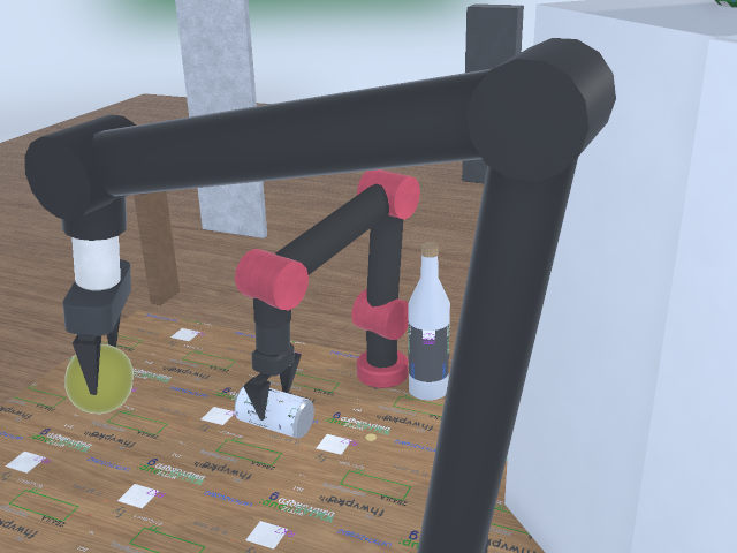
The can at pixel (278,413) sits 1.32 meters from the camera.
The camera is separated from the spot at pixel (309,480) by 1.31 meters.
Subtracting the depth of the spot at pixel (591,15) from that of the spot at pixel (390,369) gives 0.70 meters.
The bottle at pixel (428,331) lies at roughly 1.45 meters from the camera.
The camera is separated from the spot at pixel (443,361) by 1.49 meters.
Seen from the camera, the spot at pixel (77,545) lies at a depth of 1.19 meters.
